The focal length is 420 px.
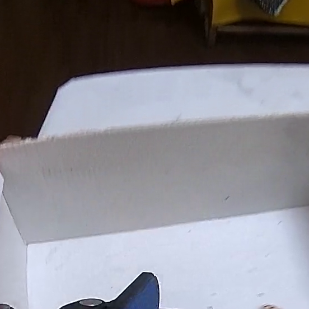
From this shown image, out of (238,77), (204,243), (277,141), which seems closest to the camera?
(277,141)

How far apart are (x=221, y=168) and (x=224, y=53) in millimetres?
1751

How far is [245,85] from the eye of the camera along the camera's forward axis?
531 mm

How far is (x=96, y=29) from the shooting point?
2.239 m

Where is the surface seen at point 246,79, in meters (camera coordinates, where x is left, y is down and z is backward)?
(-0.119, -0.101, -0.543)

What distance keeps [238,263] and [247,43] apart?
187.7cm

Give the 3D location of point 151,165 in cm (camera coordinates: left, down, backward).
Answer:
(0.2, 0.8, -32.3)

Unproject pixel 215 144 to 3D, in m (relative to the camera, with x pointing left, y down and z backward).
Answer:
(-0.046, -0.008, -0.317)

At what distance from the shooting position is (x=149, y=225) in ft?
1.198

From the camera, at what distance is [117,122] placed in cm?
48.2

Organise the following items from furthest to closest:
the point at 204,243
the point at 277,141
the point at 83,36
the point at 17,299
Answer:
1. the point at 83,36
2. the point at 204,243
3. the point at 277,141
4. the point at 17,299

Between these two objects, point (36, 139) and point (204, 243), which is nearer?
point (36, 139)

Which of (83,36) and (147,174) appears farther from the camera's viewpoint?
(83,36)

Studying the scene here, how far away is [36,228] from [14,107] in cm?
150.9

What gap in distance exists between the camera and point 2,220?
11.89 inches

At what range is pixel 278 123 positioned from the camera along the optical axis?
0.309 meters

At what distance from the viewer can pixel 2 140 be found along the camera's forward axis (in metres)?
1.597

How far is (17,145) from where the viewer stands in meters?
0.292

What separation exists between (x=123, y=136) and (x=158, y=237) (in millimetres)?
105

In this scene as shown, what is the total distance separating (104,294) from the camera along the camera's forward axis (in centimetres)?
32.3

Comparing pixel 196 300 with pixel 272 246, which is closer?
pixel 196 300

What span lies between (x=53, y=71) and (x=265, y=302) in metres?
1.803

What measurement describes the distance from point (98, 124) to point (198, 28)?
184.4 cm
